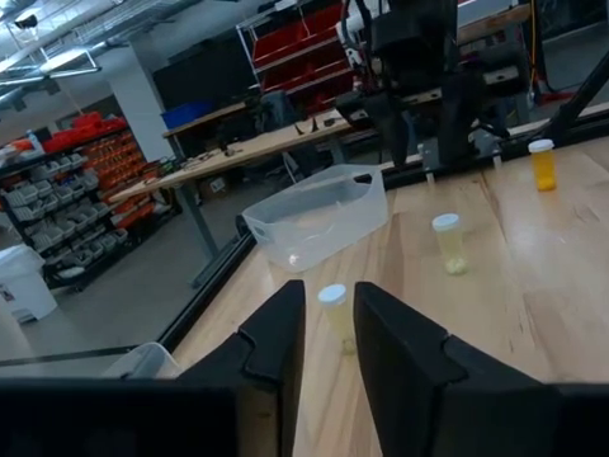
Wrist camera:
- Quick one: depth of the spot at [130, 316] (centimeters)? Write numbers in words.
- Two hundred eighty-one centimetres
- Please tell me the depth of the spot at [212, 161] as seen from the camera. Use centimeters. Write numbers in words.
- Two hundred fifty-nine centimetres
- Does the gap between the lens and the spot at [28, 197] exceed 500 centimetres? Return a boolean.
- False
- How much is the distance from the spot at [28, 197] to the spot at [130, 316] (centimeters)? Write numbers in words.
- One hundred seventy-seven centimetres
